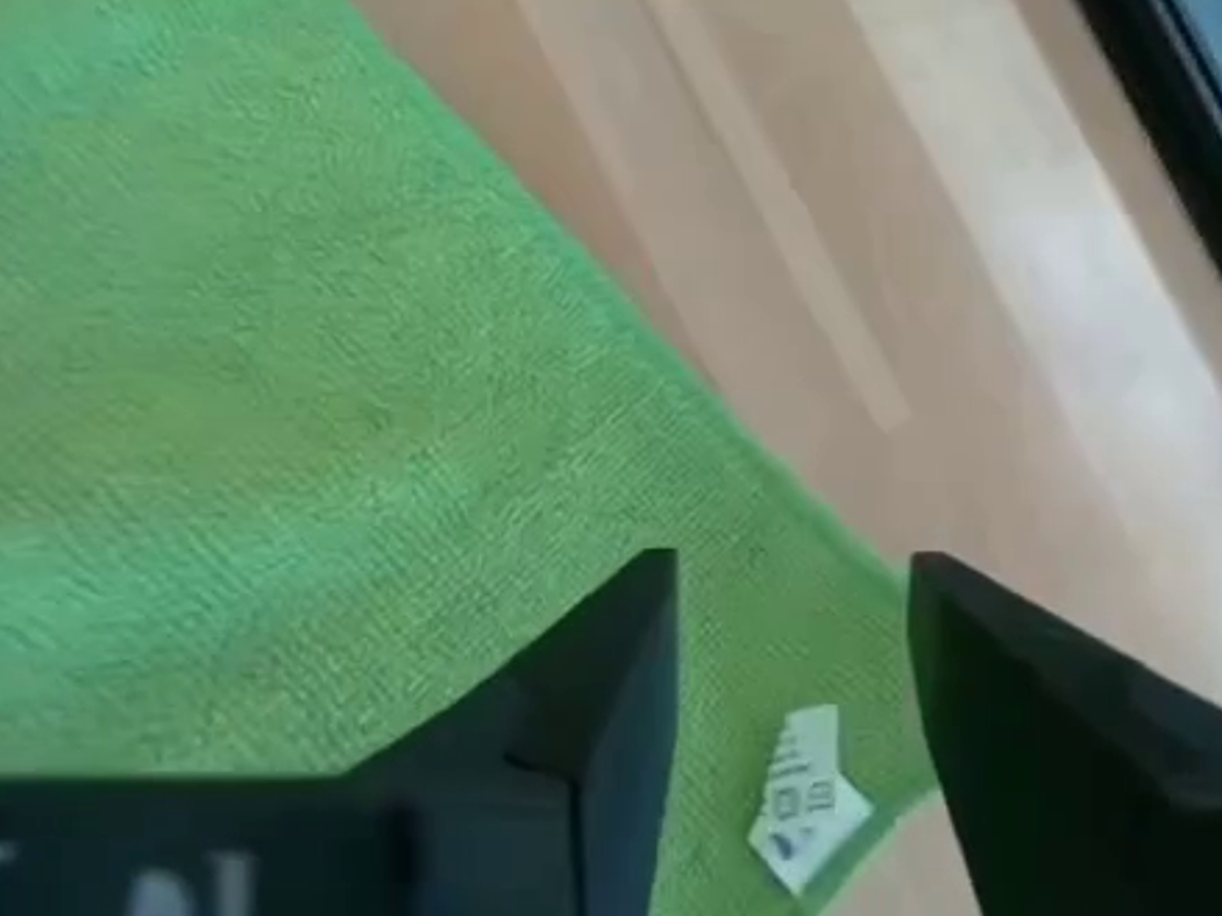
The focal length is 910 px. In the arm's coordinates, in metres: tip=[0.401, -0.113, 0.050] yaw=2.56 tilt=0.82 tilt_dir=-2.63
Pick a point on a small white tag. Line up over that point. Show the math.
Small white tag: at (803, 789)
Where the gripper would land: (624, 653)
Gap right in the image ≈ 0.038 m
Gap up in the image ≈ -0.023 m
Image right, in the arm's axes = (cos(yaw), sin(yaw)) = (cos(2.56), sin(2.56)) = (-0.836, 0.549)
Image up, in the arm's axes = (-sin(yaw), cos(yaw)) = (-0.549, -0.836)
Move = gap right × image right + gap up × image up = 0.038 × (-0.836, 0.549) + (-0.023) × (-0.549, -0.836) = (-0.019, 0.040) m
Goal = tip + move = (0.401, -0.113) + (-0.019, 0.040) = (0.382, -0.073) m
Distance to move = √((-0.019)² + 0.040²) = 0.044 m
Already lined up (within 0.02 m)? 0.044 ≥ 0.02, so no
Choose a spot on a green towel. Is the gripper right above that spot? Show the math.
Green towel: at (199, 477)
Where the gripper would land: (624, 653)
Gap right in the image ≈ -0.071 m
Gap up in the image ≈ 0.023 m
Image right, in the arm's axes = (cos(yaw), sin(yaw)) = (cos(2.56), sin(2.56)) = (-0.836, 0.549)
Image up, in the arm's axes = (-sin(yaw), cos(yaw)) = (-0.549, -0.836)
Move = gap right × image right + gap up × image up = -0.071 × (-0.836, 0.549) + 0.023 × (-0.549, -0.836) = (0.047, -0.058) m
Goal = tip + move = (0.401, -0.113) + (0.047, -0.058) = (0.448, -0.171) m
Distance to move = √(0.047² + (-0.058)²) = 0.075 m
Lined up (within 0.02 m)? 0.075 ≥ 0.02, so no
